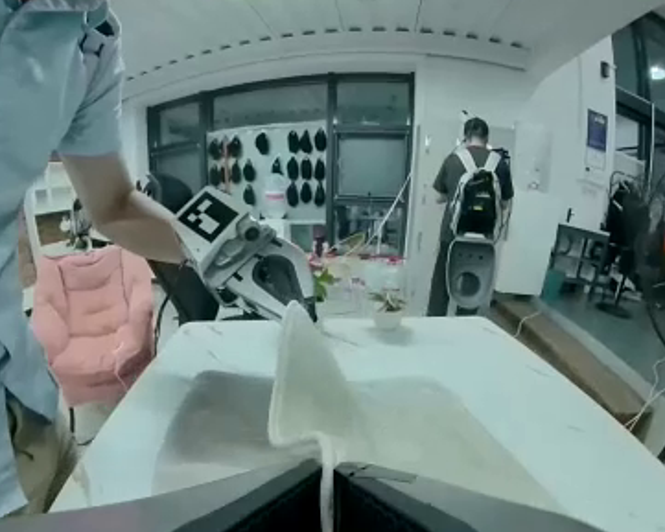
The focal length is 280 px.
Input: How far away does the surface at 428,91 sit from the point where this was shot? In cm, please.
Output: around 277 centimetres
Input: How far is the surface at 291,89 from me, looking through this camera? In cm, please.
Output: around 331 centimetres
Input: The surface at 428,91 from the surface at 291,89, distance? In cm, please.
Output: around 161 centimetres
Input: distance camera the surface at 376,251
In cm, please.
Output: around 323 centimetres
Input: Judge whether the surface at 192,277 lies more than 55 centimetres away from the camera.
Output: yes
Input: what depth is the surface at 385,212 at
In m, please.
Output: around 3.35 metres
